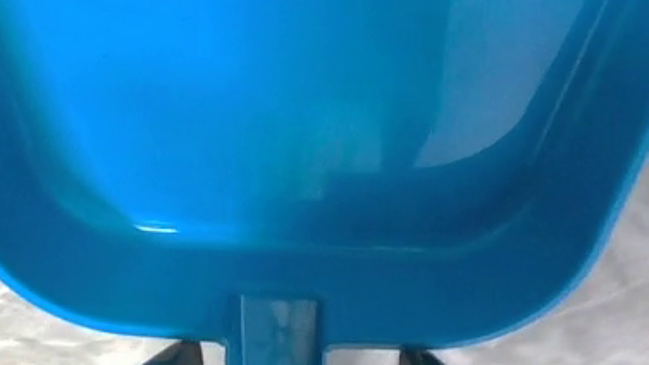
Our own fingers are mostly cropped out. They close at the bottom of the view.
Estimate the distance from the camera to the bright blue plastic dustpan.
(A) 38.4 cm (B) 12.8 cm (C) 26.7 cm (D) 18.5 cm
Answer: B
